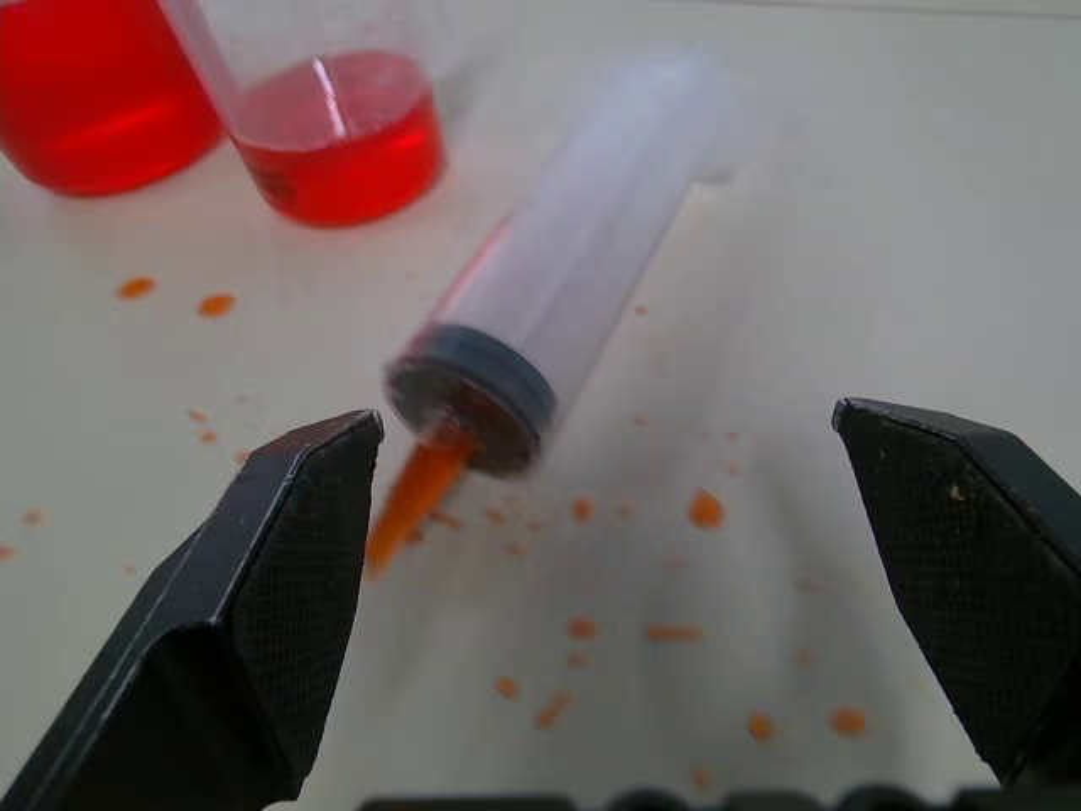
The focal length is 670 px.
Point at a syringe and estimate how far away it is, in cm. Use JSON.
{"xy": [497, 364], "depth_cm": 14.0}
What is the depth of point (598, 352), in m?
0.162
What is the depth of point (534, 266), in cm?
16.0
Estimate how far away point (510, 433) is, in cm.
14.1
